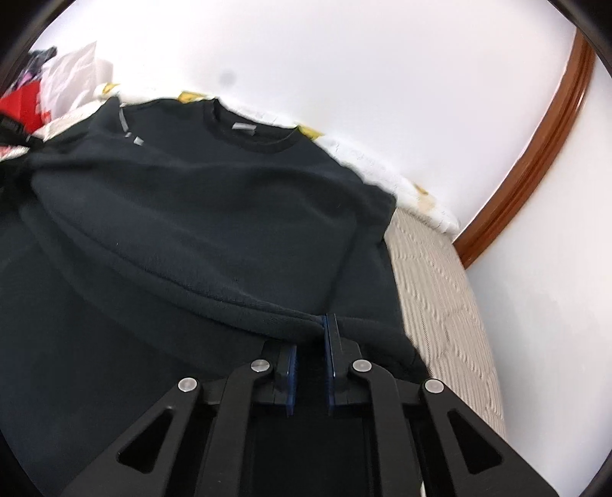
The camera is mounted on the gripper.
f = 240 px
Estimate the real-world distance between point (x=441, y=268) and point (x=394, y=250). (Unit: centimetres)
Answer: Roughly 10.1 centimetres in a straight line.
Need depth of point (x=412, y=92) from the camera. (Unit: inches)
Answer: Looks like 12.5 inches.
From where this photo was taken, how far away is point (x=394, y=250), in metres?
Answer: 0.292 metres from the camera.
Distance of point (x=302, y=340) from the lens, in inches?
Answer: Approximately 4.3 inches.
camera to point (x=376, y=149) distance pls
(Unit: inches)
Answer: Somewhere near 15.6 inches.
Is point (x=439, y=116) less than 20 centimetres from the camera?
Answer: No
